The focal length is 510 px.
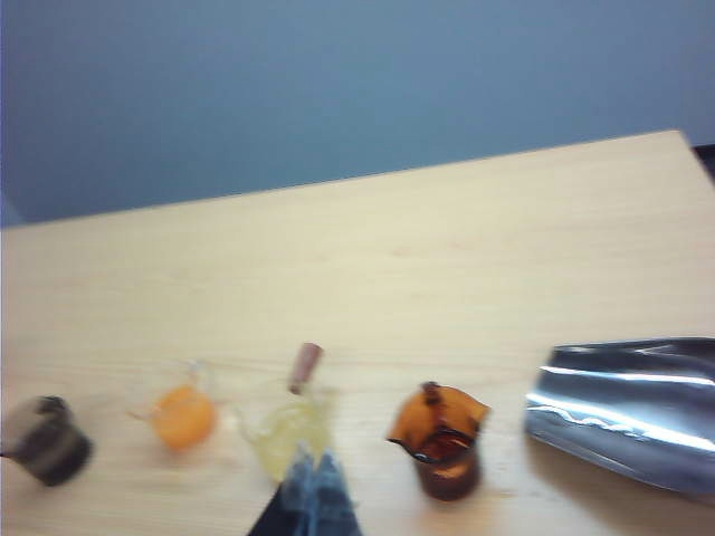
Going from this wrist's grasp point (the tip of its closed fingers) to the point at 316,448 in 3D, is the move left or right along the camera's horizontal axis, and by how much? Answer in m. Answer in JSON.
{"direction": "left", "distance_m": 0.029}

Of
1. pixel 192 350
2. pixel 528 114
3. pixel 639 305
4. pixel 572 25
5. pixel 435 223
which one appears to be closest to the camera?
pixel 639 305

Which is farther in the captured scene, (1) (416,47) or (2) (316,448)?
(1) (416,47)

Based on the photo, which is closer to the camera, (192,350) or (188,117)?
(192,350)

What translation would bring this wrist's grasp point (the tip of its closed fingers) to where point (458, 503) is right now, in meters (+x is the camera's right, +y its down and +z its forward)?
(0.076, 0.130, 0.264)

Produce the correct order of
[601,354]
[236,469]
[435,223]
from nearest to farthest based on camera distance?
[601,354]
[236,469]
[435,223]

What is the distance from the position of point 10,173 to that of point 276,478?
233.1 cm

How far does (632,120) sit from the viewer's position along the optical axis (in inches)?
67.92

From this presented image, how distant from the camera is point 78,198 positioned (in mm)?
2189

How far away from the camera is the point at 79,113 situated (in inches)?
74.12

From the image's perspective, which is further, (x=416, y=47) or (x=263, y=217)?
(x=416, y=47)

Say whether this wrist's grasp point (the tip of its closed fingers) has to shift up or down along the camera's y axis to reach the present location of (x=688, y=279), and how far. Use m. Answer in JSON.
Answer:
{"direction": "up", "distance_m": 0.025}

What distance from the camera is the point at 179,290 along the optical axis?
0.652 metres

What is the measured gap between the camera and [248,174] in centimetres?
191.8

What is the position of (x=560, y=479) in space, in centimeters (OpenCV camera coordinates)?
(13.7, 14.9, 35.6)

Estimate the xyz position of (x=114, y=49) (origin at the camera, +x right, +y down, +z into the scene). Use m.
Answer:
(-0.824, -0.716, 1.686)

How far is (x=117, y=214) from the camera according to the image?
2.877 feet

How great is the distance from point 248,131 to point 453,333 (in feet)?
4.922

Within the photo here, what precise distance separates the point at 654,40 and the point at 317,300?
60.61 inches

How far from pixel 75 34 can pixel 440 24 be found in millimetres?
1188

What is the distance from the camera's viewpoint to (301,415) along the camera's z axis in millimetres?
432

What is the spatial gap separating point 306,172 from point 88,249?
3.789 feet

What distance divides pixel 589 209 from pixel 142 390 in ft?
1.708

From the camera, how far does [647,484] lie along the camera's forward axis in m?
0.340

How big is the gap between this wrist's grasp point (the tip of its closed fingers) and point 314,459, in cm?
32.8

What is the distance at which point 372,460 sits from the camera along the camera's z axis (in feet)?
1.317

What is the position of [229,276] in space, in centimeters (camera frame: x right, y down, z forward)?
(-17.2, 1.3, 64.9)
